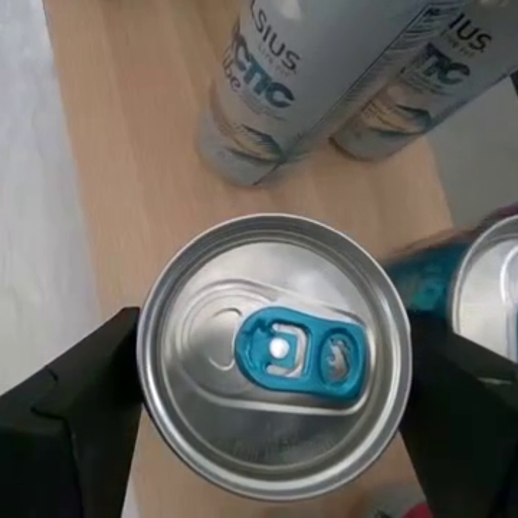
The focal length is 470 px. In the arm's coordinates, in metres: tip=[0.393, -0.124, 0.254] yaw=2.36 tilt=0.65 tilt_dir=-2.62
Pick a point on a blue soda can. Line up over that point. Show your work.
Blue soda can: at (271, 353)
Going straight down, the gripper lands at: (261, 336)
Error right in the image ~ -0.005 m (as if seen from straight overhead; perspective puts the point's pixel right of the landing spot)
Error up in the image ~ -0.005 m
Image right, in the arm's axes = (cos(yaw), sin(yaw)) = (cos(2.36), sin(2.36)) = (-0.710, 0.704)
Image up, in the arm's axes = (-sin(yaw), cos(yaw)) = (-0.704, -0.710)
Move = error right * image right + error up * image up = -0.005 * (-0.710, 0.704) + (-0.005) * (-0.704, -0.710) = (0.007, 0.000) m
Target = tip + move = (0.393, -0.124) + (0.007, 0.000) = (0.400, -0.124) m
Length of the move = sqrt(0.007**2 + 0.000**2) = 0.007 m
Already lined up (within 0.02 m)? 0.007 < 0.02, so yes
